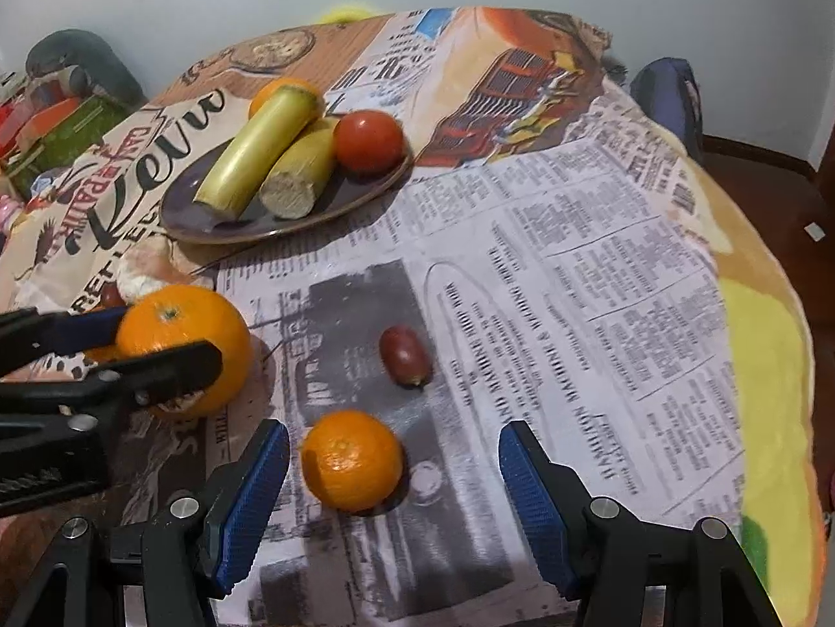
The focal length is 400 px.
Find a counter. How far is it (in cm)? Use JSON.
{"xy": [565, 290], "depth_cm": 18.5}
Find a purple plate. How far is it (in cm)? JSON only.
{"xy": [364, 193], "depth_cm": 24.4}
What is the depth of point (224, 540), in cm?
6.5
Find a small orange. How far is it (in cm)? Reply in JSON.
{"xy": [352, 460], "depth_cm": 13.1}
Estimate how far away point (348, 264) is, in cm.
22.1
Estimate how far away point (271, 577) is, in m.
0.12
